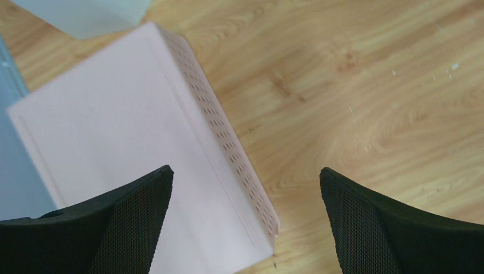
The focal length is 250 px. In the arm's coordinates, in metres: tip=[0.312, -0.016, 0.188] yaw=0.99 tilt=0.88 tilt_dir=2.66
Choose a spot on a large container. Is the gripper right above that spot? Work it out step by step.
Large container: pixel (86, 18)
Where the gripper would land: (261, 153)
Offset right in the image ≈ -0.214 m
Offset up in the image ≈ 0.162 m
Image right, in the arm's axes = (cos(yaw), sin(yaw)) = (cos(0.99), sin(0.99)) = (0.549, 0.836)
Image up, in the arm's axes = (-sin(yaw), cos(yaw)) = (-0.836, 0.549)
Move = offset right × image right + offset up × image up = -0.214 × (0.549, 0.836) + 0.162 × (-0.836, 0.549) = (-0.253, -0.090) m
Goal = tip + move = (0.312, -0.016) + (-0.253, -0.090) = (0.059, -0.106) m
Length of the move = √((-0.253)² + (-0.090)²) = 0.269 m
Lined up (within 0.02 m)? 0.269 ≥ 0.02, so no
